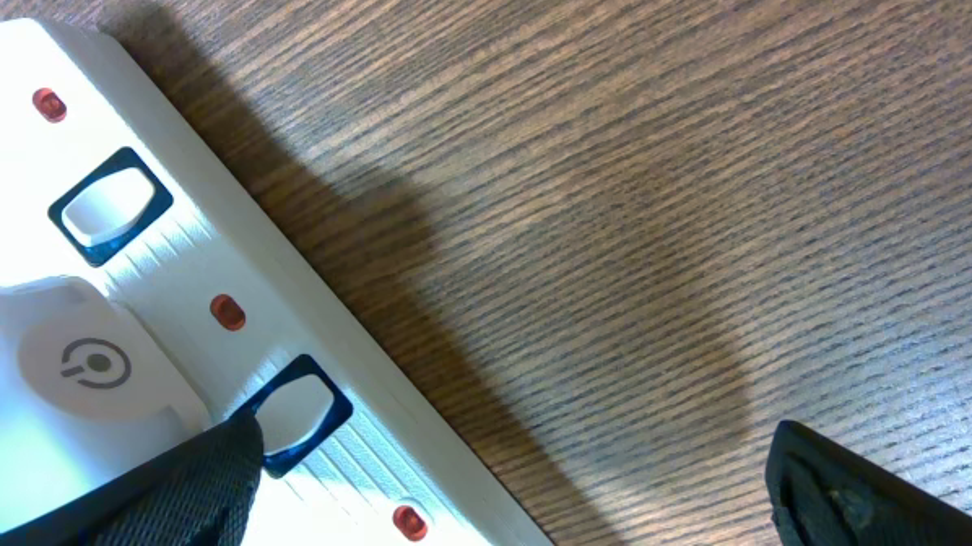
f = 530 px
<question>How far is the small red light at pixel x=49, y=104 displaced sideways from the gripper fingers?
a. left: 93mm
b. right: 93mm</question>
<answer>a. left: 93mm</answer>
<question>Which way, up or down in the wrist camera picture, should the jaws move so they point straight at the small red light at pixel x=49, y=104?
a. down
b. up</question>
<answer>b. up</answer>
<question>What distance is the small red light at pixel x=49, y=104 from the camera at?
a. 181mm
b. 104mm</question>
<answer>b. 104mm</answer>
